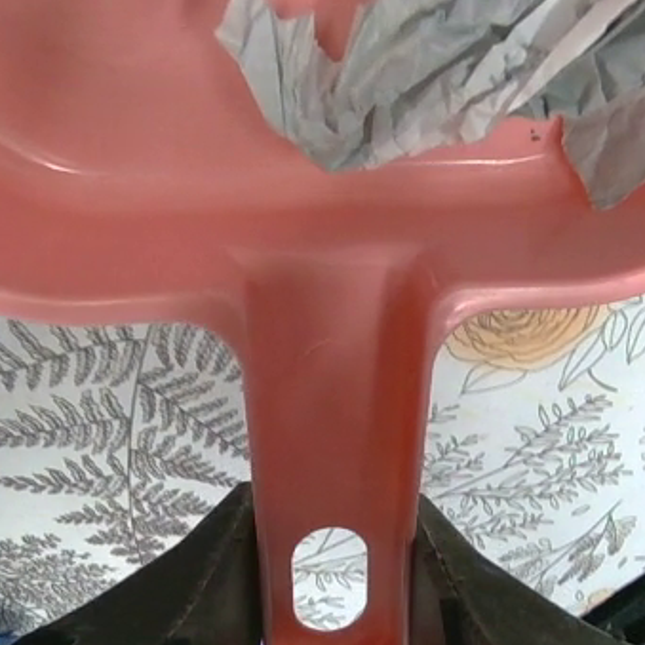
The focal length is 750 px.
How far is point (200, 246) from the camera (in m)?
0.109
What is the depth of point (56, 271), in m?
0.101
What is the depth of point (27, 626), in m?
0.078
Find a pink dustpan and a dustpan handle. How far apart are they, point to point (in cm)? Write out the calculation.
Pink dustpan: at (37, 139), depth ≈ 11.4 cm
Dustpan handle: at (337, 360), depth ≈ 10.5 cm
Offset across the image ≈ 5.8 cm
Depth offset = 11.4 - 10.5 = 0.9 cm
Total distance = √(offset across the image² + depth offset²) = √(5.8² + 0.9²) = 5.9 cm
